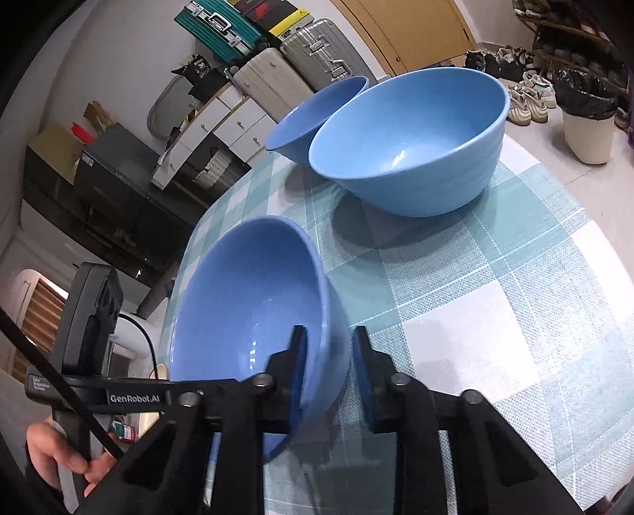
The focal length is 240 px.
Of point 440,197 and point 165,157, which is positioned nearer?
point 440,197

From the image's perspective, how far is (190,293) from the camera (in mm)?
192

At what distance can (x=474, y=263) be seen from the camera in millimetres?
148

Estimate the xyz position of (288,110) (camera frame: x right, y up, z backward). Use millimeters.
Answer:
(-228, 954, -1163)

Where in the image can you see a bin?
[585,123]

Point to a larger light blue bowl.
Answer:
(412, 138)

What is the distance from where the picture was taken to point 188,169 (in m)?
1.642

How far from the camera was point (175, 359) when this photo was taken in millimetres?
163

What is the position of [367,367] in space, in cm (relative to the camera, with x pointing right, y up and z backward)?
(1.5, -3.6, -8.9)

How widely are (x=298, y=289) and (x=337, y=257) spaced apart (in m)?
0.057

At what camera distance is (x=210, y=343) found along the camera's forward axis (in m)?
0.194

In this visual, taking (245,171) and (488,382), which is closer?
(488,382)

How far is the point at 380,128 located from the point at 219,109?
1.399m

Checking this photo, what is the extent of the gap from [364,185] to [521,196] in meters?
0.134

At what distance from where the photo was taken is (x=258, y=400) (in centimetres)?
7.1

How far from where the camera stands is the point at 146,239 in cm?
172.0

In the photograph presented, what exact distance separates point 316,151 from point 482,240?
145 mm

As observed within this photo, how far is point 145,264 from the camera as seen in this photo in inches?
78.46

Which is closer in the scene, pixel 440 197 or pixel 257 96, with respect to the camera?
pixel 440 197
